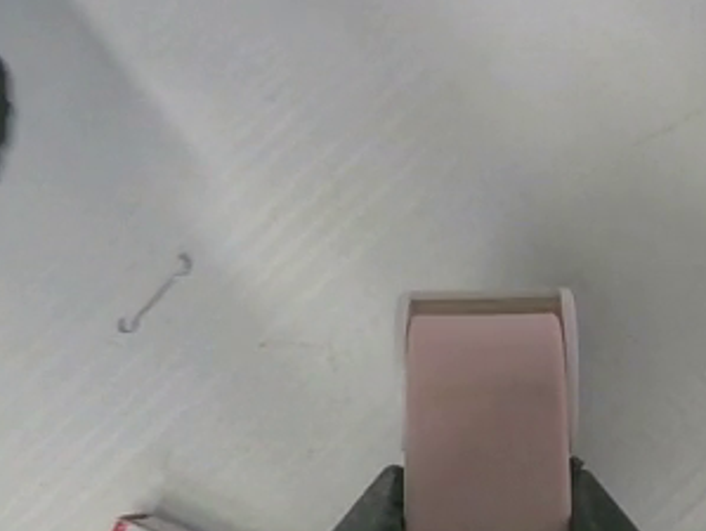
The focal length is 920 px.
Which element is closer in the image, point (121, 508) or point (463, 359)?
point (463, 359)

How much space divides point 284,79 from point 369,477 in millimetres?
84

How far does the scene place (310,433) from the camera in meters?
0.188

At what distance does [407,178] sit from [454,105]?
18 mm

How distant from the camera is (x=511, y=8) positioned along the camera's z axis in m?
0.192

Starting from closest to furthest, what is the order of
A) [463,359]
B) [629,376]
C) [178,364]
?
[463,359]
[629,376]
[178,364]

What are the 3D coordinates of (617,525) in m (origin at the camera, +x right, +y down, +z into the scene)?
(0.033, 0.032, 0.108)

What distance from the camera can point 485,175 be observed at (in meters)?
0.188

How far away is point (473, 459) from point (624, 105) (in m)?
0.094

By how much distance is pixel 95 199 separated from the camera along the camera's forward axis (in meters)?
0.205

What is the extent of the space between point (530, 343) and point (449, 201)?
0.215 ft

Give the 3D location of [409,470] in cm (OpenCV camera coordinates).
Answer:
(0.8, 2.7, 12.1)

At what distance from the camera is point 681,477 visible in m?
0.170

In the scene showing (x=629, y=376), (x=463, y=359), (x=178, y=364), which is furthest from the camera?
(x=178, y=364)

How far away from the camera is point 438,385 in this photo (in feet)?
0.415

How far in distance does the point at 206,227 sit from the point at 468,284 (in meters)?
0.056

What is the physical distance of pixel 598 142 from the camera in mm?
183

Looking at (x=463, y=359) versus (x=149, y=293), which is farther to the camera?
(x=149, y=293)

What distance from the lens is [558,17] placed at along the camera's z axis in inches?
7.45

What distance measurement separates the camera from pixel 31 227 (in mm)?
207

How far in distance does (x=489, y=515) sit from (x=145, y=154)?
12.0 centimetres

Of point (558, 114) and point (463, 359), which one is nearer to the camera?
point (463, 359)

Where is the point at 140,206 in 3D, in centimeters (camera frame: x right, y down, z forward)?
(-4.3, -1.2, 20.2)
